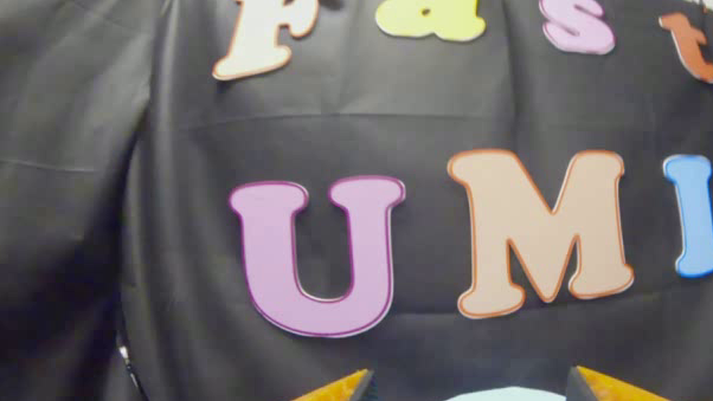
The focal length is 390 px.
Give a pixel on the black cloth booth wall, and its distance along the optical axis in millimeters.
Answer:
(473, 116), 635 millimeters

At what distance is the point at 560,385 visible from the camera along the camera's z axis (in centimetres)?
52.3

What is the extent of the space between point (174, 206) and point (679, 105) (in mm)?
1072

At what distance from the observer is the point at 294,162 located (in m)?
0.660

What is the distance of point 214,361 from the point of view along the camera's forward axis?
631 mm

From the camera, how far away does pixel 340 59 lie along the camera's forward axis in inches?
27.47

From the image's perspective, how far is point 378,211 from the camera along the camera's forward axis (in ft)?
2.005

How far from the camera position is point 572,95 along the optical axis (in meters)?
0.632

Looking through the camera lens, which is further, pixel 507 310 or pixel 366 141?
pixel 366 141

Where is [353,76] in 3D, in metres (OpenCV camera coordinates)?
(-0.017, -0.259, 0.684)

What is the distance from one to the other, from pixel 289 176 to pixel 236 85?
0.251 m

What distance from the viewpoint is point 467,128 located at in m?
0.629

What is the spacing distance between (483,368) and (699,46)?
1072mm

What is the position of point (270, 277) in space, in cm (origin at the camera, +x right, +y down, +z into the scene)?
(-15.2, 14.5, 64.2)

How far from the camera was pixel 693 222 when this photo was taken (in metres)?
0.539

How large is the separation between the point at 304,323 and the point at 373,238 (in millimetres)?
204

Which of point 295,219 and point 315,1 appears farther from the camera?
point 315,1

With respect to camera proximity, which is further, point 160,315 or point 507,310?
point 160,315
